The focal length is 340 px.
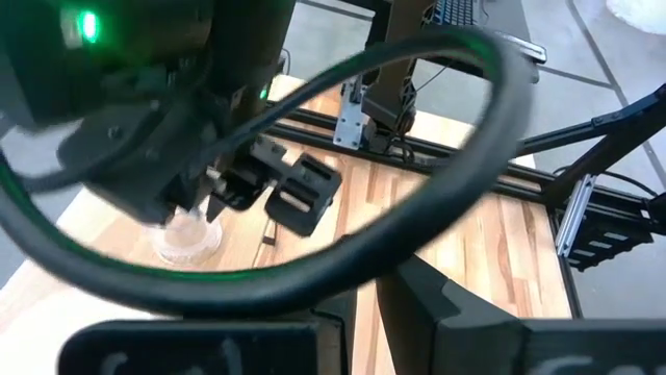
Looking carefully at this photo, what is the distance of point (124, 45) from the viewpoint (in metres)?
0.101

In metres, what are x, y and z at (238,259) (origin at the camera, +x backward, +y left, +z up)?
(-0.342, 0.099, -0.070)

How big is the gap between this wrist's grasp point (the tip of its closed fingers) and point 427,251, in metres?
0.480

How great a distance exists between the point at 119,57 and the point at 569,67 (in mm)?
3244

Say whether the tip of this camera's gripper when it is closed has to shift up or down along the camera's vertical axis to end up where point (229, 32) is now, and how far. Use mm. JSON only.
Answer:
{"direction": "up", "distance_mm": 87}

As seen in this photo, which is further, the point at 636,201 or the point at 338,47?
the point at 338,47

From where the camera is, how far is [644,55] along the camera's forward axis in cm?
292.7

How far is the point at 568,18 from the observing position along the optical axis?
122.26 inches

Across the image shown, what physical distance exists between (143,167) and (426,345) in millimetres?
137

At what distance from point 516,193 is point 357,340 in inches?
17.03

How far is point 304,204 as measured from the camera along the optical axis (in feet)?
0.653

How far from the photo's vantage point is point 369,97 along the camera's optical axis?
21.12 inches

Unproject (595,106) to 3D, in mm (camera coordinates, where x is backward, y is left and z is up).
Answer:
(-2330, -1818, 589)

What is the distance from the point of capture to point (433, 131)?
729mm

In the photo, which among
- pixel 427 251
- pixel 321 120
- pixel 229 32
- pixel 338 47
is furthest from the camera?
pixel 338 47

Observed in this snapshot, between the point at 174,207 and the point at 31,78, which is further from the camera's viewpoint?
the point at 174,207

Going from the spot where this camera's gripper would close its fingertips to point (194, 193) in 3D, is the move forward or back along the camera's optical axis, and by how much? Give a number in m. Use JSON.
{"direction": "forward", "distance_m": 0.049}

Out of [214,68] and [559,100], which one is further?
[559,100]

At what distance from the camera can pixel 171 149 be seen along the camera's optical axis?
15.1 cm

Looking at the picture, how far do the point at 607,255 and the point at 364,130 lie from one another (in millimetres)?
605

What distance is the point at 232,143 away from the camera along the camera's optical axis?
0.173 metres

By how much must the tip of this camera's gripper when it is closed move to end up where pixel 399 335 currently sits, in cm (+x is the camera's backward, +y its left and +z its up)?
(3.2, -0.4, -1.4)

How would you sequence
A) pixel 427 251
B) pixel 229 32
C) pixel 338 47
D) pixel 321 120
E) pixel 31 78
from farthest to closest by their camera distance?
1. pixel 338 47
2. pixel 321 120
3. pixel 427 251
4. pixel 229 32
5. pixel 31 78

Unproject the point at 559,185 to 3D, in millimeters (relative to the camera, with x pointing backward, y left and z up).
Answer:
(-628, -420, 10)

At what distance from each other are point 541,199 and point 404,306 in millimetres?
710

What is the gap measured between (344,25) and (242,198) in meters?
2.555

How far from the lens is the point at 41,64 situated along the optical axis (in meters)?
0.089
